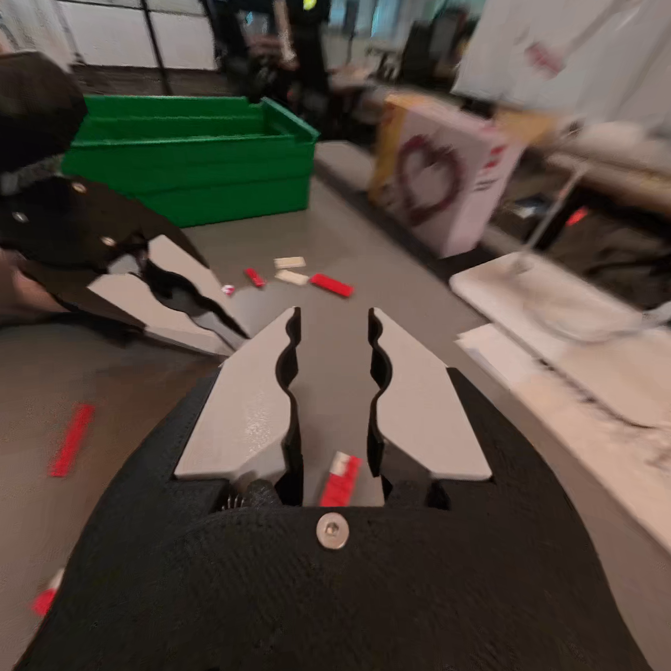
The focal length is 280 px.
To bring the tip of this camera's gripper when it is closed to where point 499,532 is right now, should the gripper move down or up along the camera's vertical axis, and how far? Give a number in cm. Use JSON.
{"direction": "down", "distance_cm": 5.1}

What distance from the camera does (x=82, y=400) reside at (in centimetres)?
21.1

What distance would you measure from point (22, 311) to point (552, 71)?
458 mm

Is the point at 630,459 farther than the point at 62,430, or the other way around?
the point at 630,459

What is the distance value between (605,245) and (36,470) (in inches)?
124.08

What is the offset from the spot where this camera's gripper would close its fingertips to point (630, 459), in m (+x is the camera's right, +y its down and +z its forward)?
(0.227, 0.108, 0.063)

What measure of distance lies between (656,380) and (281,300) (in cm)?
37.4

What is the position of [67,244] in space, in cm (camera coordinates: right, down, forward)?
(-16.9, -5.7, 17.7)

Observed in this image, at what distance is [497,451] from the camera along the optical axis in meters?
0.068

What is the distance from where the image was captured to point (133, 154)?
29.3 cm

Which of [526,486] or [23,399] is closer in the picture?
[526,486]

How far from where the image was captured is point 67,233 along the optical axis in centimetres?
17.9

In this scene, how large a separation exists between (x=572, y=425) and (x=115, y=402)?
362 millimetres

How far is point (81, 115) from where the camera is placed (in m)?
0.135

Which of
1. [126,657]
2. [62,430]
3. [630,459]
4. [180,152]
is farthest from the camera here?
[180,152]

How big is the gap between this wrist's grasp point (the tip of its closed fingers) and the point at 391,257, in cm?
25.3

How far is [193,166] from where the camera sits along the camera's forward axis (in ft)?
1.068

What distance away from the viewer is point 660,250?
1.949 meters

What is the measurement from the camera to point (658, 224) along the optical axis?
3.570 ft

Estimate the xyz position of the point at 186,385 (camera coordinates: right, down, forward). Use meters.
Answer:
(-0.119, 0.041, 0.226)

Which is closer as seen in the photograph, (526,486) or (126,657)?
(126,657)

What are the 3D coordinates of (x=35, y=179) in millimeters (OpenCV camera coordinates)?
(-181, -94, 170)

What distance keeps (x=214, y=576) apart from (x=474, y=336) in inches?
11.67

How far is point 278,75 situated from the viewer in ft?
9.473

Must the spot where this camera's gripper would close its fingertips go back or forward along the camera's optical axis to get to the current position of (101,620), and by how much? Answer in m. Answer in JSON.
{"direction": "back", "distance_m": 0.113}

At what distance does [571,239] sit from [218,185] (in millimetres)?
2804

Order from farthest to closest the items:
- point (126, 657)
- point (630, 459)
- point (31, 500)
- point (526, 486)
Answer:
point (630, 459), point (31, 500), point (526, 486), point (126, 657)
